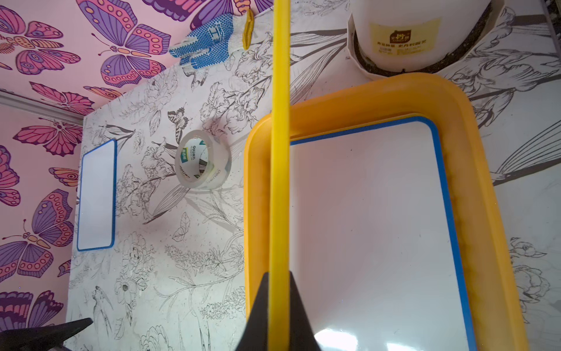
In camera coordinates, the blue-framed whiteboard at (364, 228) has a depth of 239 millimeters.
The range offset of the spot at (87, 65) beyond the spot at (473, 279) is 348 millimeters.
The blue-framed whiteboard at (364, 228) and the spot at (479, 150) sit about 126 millimeters from each other.
The spot at (479, 150) is at a depth of 167 millimeters.
